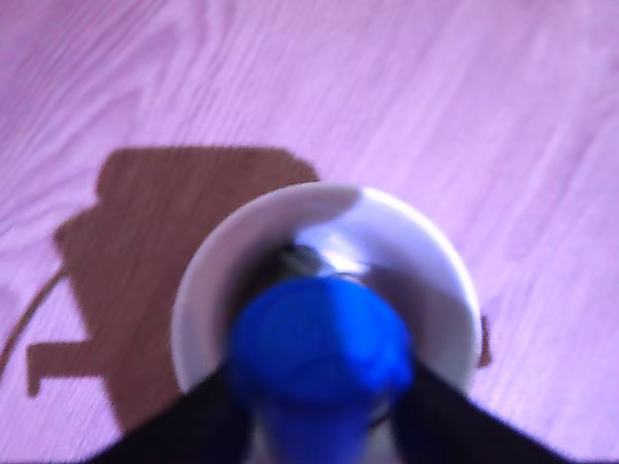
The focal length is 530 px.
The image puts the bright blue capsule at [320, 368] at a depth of 8.9 cm.
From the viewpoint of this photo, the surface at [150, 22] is 24.8 cm away.
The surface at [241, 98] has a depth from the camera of 24.1 cm.
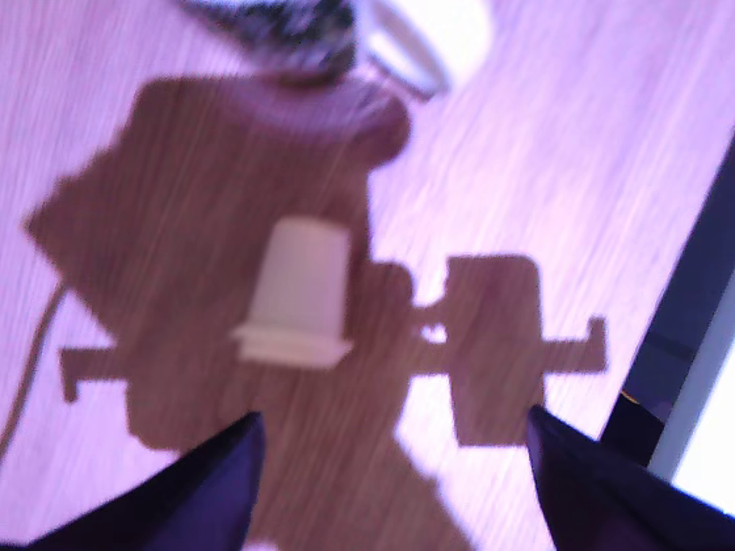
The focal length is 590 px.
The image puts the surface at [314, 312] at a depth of 20.6 cm.
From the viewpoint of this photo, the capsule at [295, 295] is 20.6 cm away.
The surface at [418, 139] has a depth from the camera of 20.3 cm.
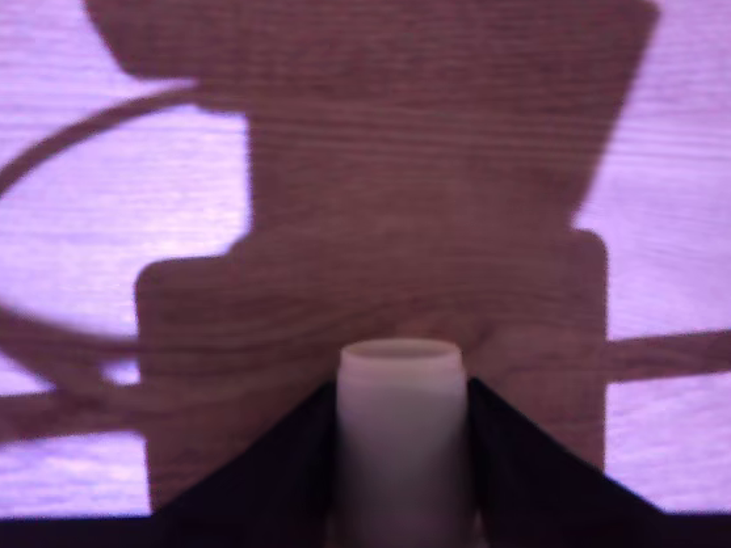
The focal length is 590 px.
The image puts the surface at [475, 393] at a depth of 11.9 cm.
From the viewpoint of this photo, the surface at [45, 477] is 13.1 cm away.
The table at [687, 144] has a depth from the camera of 13.3 cm.
